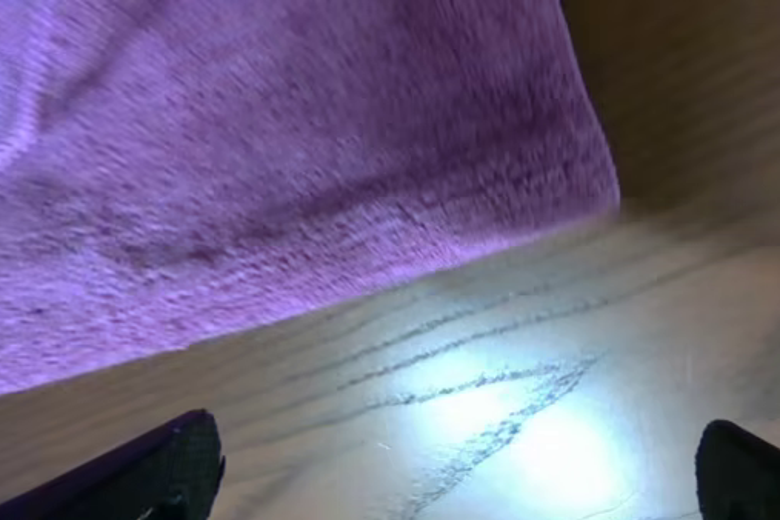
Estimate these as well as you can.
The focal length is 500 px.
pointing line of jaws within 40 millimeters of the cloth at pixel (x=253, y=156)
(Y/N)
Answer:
N
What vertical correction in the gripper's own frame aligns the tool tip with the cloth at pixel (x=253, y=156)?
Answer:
43 millimeters up
